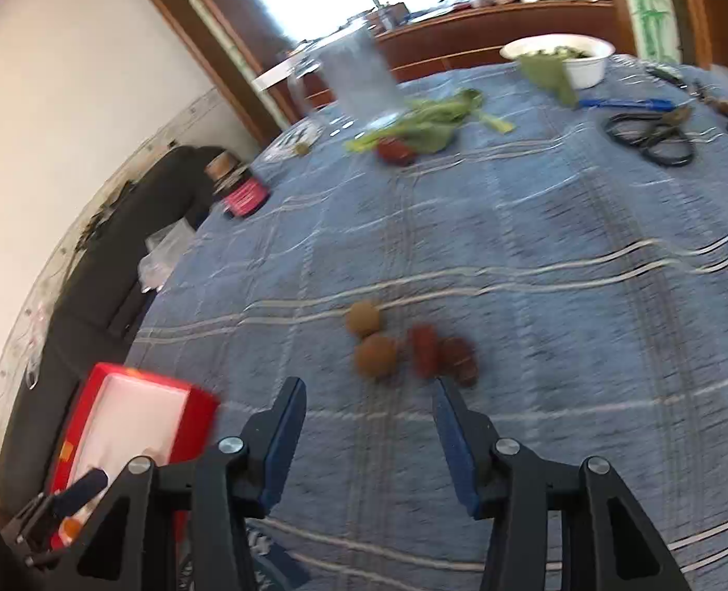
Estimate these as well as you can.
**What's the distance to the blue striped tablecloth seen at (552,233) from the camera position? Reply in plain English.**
From the viewpoint of this photo, the blue striped tablecloth seen at (552,233) is 6.7 inches away.

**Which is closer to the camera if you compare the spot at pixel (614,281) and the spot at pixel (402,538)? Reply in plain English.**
Between the spot at pixel (614,281) and the spot at pixel (402,538), the one more in the foreground is the spot at pixel (402,538).

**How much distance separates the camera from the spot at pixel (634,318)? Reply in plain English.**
Judging by eye, the spot at pixel (634,318) is 4.6 inches from the camera.

